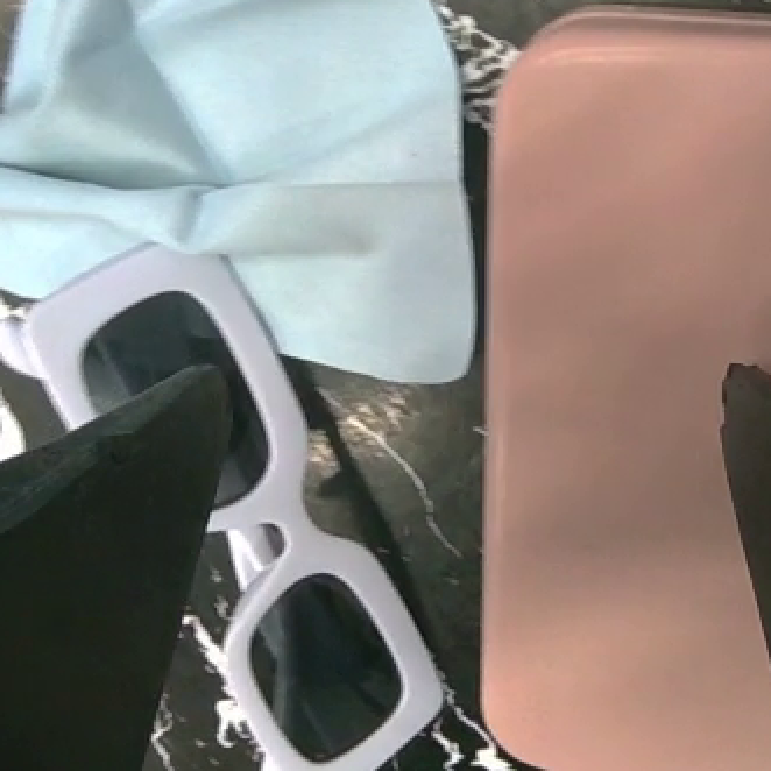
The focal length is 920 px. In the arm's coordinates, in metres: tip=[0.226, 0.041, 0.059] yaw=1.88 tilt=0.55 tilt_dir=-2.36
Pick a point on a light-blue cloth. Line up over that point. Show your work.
Light-blue cloth: pixel (234, 87)
Spot straight below the gripper: (500, 346)
Offset right in the image ≈ -0.063 m
Offset up in the image ≈ 0.039 m
Image right, in the arm's axes = (cos(yaw), sin(yaw)) = (cos(1.88), sin(1.88)) = (-0.304, 0.953)
Image up, in the arm's axes = (-sin(yaw), cos(yaw)) = (-0.953, -0.304)
Move = offset right · image right + offset up · image up = -0.063 · (-0.304, 0.953) + 0.039 · (-0.953, -0.304) = (-0.018, -0.072) m
Goal = tip + move = (0.226, 0.041) + (-0.018, -0.072) = (0.208, -0.031) m
Distance to move = √((-0.018)² + (-0.072)²) = 0.074 m
Lined up before moving (within 0.02 m)? 0.074 ≥ 0.02, so no
